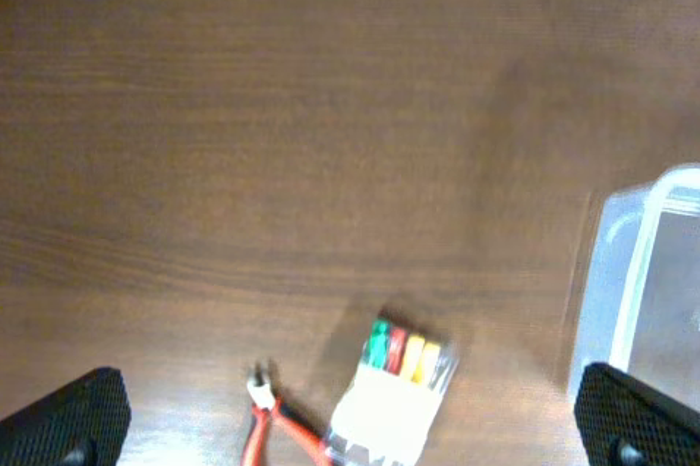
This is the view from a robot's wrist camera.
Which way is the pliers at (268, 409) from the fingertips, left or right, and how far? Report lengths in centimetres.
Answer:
left by 7.0
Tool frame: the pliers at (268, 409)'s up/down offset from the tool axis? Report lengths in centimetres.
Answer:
down by 23.1
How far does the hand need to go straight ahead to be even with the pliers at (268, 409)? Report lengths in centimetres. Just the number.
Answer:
20.6
